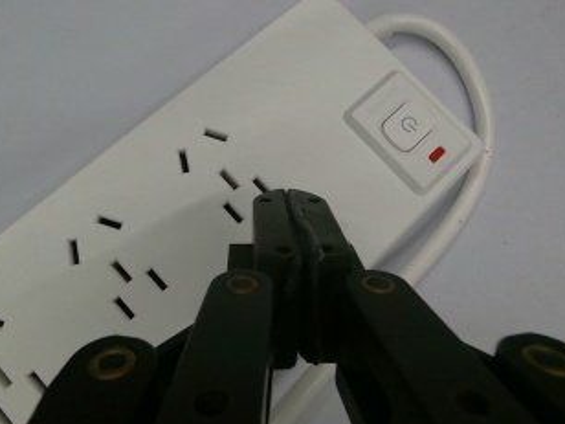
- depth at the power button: 5.3 inches
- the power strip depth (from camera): 5.3 inches
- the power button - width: 0.5 inches
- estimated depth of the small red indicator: 5.3 inches
